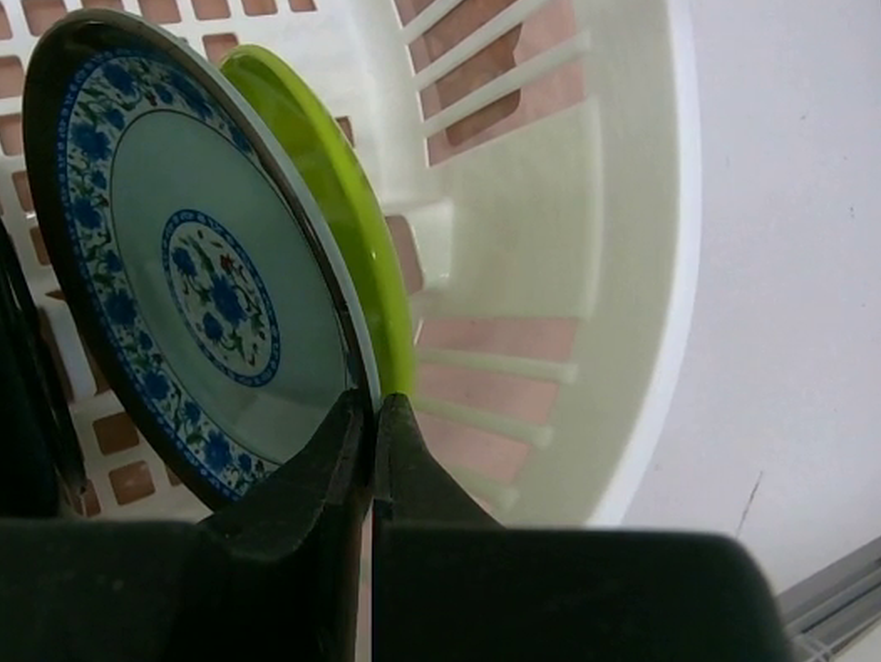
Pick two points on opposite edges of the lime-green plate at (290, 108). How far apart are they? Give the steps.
Physical span ≈ 9.1 cm
Opposite edges: (256, 48), (413, 363)
Span in pixels = √((413 - 256)² + (363 - 48)²) = 352 px
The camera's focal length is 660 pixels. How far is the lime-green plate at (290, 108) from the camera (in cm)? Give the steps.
Depth = focal length × physical span / span in pixels = 660 × 9.1 / 352 = 17.1 cm
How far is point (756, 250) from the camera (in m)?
0.443
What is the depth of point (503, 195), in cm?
25.8
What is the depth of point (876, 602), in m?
0.490
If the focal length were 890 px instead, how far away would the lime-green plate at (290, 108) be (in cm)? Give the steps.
Depth = focal length × physical span / span in pixels = 890 × 9.1 / 352 = 23.0 cm
